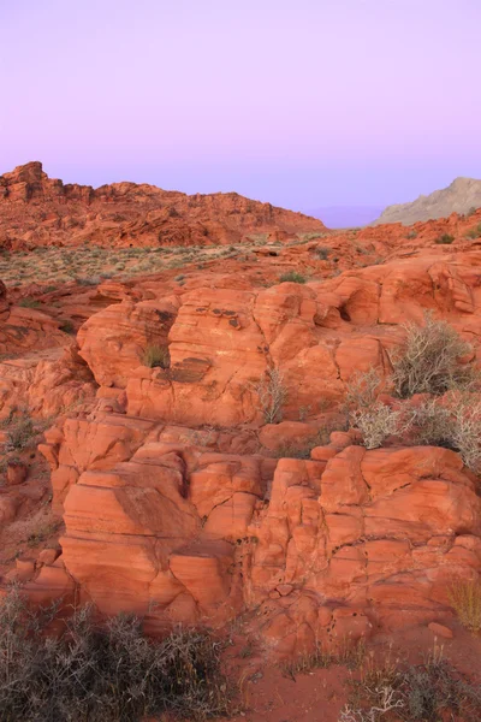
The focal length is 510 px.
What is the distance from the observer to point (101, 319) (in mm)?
9906

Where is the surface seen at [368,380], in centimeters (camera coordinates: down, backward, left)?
(28, -714, -180)

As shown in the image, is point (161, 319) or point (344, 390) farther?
point (161, 319)

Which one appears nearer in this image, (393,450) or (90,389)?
(393,450)

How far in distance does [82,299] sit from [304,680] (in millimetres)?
15943

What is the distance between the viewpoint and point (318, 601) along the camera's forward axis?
4.81 meters

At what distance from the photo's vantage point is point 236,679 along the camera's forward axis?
4.41 m

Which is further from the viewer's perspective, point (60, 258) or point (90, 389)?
point (60, 258)

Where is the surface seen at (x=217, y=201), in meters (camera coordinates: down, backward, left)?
(-21.71, -69.19, 3.19)

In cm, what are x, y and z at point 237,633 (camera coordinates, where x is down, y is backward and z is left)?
(261, -487, 3)

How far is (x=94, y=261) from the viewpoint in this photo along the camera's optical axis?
101 ft

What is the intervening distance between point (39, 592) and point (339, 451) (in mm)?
3440

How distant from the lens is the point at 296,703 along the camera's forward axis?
4105 millimetres

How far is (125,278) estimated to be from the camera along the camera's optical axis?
23609 millimetres

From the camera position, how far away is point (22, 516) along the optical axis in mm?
7309

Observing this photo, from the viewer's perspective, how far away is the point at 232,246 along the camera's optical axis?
3400 cm

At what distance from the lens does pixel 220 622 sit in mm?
5031

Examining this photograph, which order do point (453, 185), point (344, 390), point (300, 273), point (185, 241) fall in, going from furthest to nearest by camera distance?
point (453, 185), point (185, 241), point (300, 273), point (344, 390)

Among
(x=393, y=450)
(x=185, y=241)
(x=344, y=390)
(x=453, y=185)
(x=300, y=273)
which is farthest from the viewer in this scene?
(x=453, y=185)

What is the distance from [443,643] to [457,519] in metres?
1.11

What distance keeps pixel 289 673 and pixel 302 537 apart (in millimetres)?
1188

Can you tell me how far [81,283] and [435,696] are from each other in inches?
804

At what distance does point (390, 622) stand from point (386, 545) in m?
0.66
